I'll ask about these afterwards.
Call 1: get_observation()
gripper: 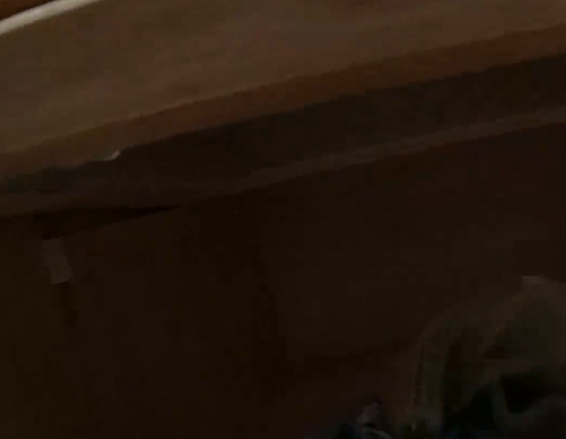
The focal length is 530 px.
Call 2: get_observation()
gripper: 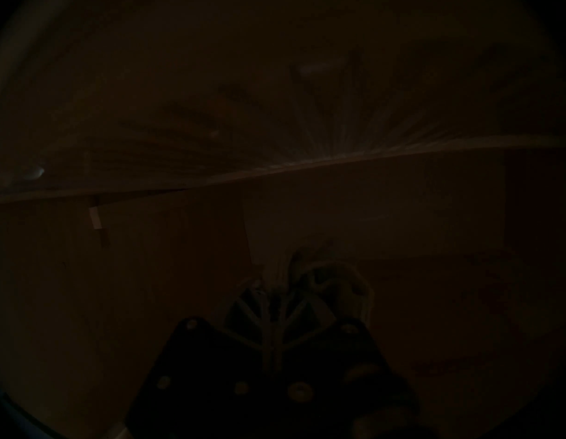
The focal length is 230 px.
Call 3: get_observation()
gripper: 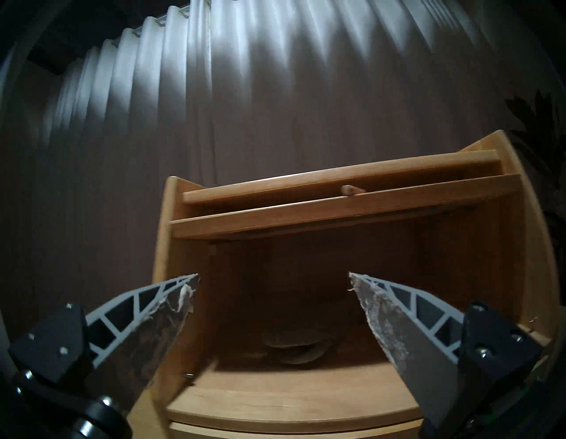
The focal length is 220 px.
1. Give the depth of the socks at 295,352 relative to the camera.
Its depth is about 0.219 m.
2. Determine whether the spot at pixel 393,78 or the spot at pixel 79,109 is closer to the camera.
Pretty sure it's the spot at pixel 393,78.
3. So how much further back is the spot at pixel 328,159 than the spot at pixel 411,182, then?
Approximately 0.829 m.
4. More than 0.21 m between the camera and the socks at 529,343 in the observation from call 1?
No.
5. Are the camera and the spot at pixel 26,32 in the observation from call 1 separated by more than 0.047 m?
Yes.
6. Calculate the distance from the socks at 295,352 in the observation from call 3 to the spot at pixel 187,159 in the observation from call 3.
Estimated: 1.148 m.
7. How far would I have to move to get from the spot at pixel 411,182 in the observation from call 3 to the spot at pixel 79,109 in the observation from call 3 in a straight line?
Approximately 2.139 m.
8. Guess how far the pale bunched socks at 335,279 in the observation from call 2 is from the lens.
0.116 m, roughly.
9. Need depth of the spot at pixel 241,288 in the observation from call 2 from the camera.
Estimated at 0.110 m.
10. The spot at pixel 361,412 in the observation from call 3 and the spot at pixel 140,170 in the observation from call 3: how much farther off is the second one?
Close to 1.022 m.
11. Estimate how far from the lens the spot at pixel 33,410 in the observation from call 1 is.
The spot at pixel 33,410 in the observation from call 1 sits about 0.157 m away.
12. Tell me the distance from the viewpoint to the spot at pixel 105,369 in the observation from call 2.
I'd say 0.118 m.
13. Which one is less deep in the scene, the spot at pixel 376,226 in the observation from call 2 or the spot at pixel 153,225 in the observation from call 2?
I'd say the spot at pixel 153,225 in the observation from call 2.
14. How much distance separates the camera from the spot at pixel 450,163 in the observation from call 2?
Its depth is about 0.264 m.
